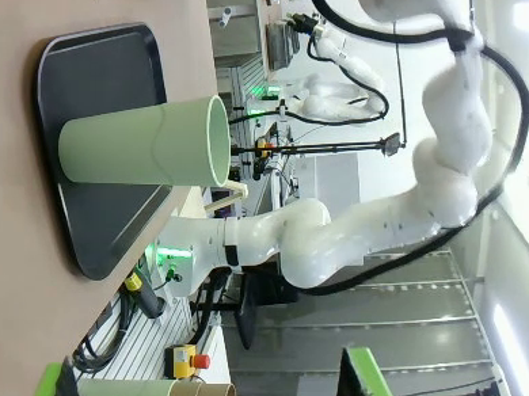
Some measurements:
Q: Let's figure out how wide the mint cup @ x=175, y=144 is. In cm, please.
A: 7.0
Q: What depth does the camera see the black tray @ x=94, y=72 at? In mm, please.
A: 558
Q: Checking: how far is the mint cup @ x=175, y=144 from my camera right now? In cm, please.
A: 41.8
